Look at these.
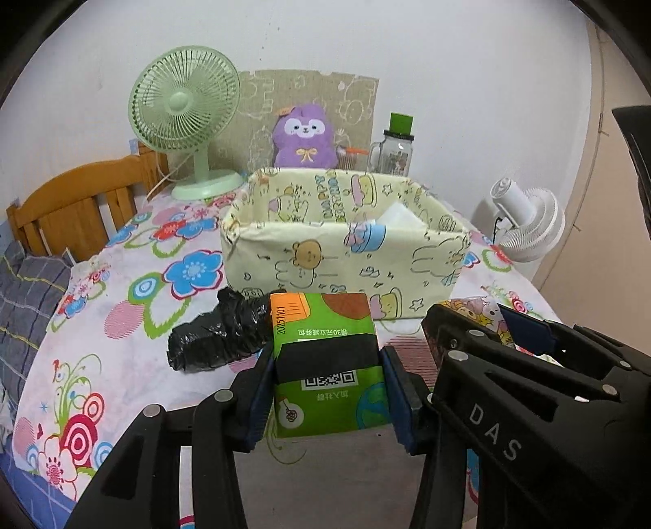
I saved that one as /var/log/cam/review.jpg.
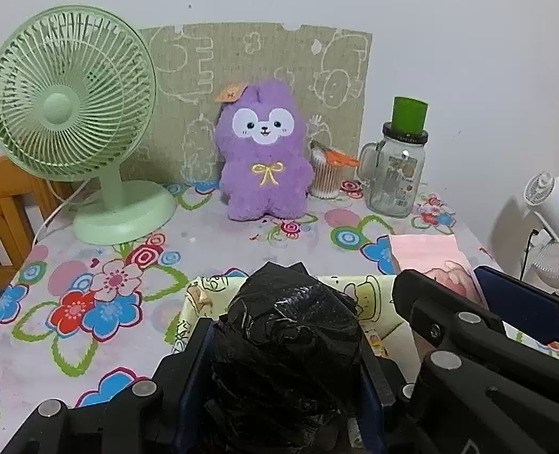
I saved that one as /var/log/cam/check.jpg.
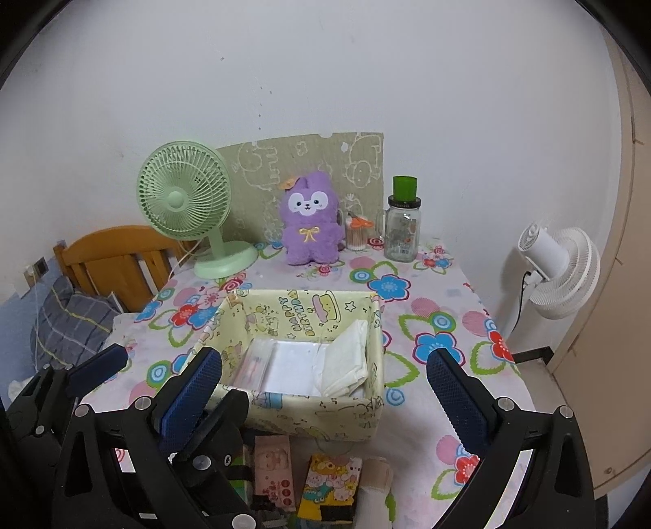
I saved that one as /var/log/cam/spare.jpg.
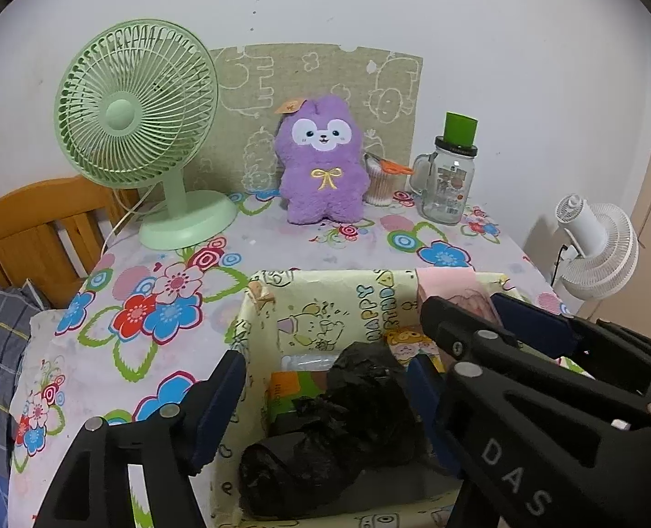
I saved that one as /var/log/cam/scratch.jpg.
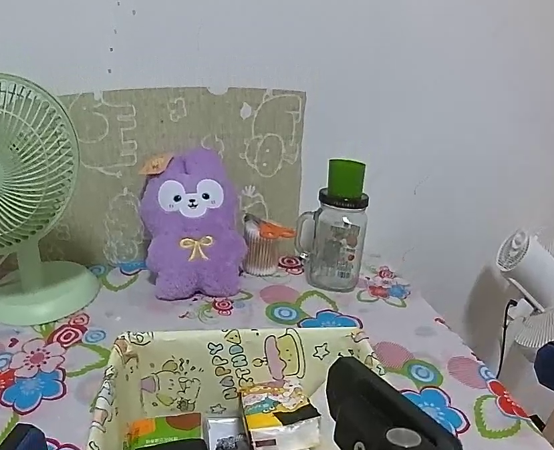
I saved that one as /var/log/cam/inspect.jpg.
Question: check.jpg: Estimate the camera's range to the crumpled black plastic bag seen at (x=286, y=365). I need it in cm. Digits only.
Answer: 8.0

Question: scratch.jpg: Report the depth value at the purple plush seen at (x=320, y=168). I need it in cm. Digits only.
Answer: 39.8

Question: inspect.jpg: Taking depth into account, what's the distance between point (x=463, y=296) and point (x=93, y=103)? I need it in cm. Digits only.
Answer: 84.1

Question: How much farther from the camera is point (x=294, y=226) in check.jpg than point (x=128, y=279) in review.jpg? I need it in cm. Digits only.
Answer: 22.9

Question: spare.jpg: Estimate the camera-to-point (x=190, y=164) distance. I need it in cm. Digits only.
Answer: 38.2

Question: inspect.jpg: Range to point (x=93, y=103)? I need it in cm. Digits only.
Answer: 57.3

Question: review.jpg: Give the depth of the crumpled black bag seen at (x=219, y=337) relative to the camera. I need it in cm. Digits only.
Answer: 16.7

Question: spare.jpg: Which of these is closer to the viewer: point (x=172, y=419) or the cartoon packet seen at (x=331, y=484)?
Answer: point (x=172, y=419)

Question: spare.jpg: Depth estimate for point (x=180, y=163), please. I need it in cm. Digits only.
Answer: 37.7

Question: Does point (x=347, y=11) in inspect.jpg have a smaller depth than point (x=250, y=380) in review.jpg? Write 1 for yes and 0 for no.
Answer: 0

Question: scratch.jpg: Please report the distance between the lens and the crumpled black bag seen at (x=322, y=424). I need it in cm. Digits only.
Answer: 11.6

